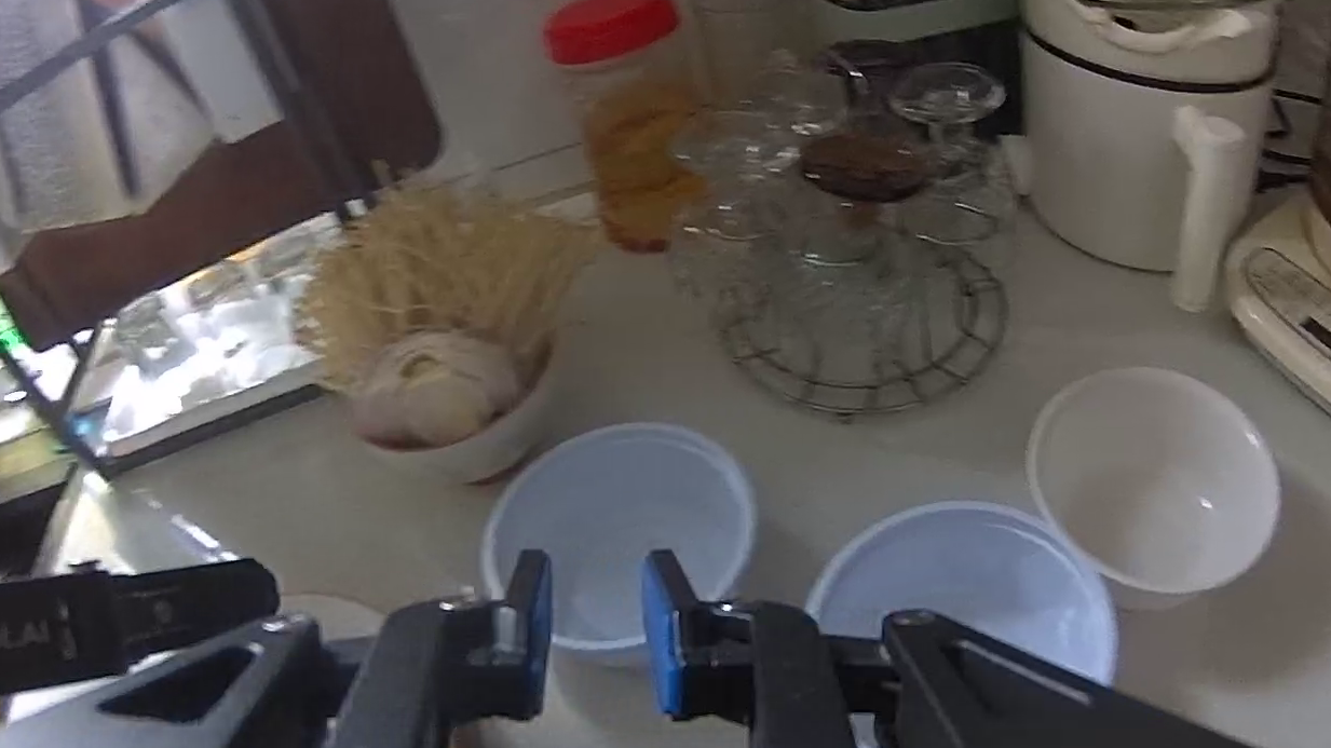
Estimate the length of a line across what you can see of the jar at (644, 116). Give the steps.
Actual size ≈ 8.1 cm
Opposite edges: (583, 136), (696, 100)
Size in the image = √((696 − 583)² + (136 − 100)²) = 119 px
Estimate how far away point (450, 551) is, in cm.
41.3
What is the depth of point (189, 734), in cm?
6.0
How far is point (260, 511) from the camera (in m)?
0.475
